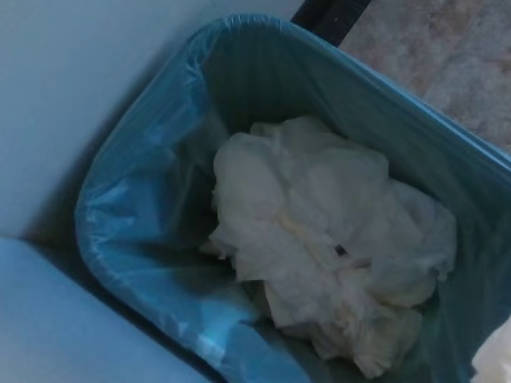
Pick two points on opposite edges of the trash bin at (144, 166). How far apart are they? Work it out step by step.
Real span ≈ 26.6 cm
Edges: (220, 373), (414, 97)
Apparent span = √((414 − 220)² + (373 − 97)²) = 337 px
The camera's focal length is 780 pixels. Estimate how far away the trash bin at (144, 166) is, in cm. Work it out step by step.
Distance from the camera = focal length × real span / apparent span = 780 × 26.6 / 337 = 61.6 cm
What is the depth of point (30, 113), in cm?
53.5
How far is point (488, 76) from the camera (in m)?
1.044
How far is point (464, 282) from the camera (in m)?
0.762
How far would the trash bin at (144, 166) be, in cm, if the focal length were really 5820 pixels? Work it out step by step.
Distance from the camera = focal length × real span / apparent span = 5820 × 26.6 / 337 = 459.4 cm
